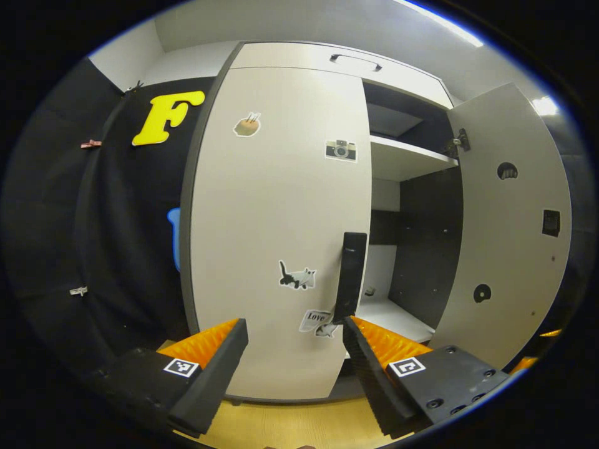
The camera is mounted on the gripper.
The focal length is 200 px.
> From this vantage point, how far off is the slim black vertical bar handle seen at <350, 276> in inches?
9.1 inches
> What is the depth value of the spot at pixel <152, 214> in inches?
23.4 inches
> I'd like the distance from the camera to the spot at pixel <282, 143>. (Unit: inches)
10.1 inches
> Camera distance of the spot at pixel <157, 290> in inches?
23.6 inches
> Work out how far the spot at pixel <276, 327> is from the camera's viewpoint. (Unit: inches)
10.4 inches
